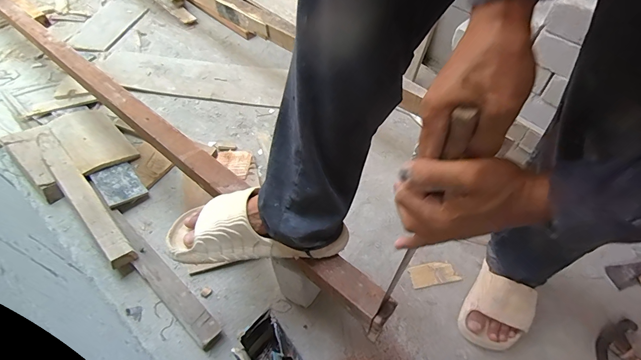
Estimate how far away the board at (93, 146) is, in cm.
108.8
